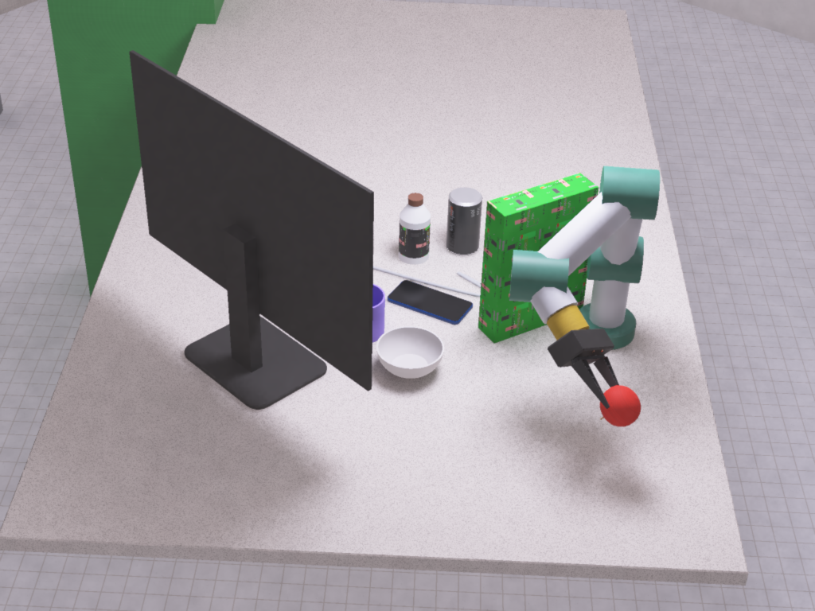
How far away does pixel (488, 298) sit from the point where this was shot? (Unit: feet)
7.8 feet
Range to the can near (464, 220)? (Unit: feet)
8.4 feet
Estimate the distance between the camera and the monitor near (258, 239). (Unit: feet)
7.1 feet
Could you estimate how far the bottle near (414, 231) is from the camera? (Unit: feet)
8.4 feet
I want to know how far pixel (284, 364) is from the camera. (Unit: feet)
7.6 feet
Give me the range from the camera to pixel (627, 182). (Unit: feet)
7.0 feet
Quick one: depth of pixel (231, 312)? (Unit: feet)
7.5 feet
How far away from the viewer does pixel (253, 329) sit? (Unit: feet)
7.4 feet
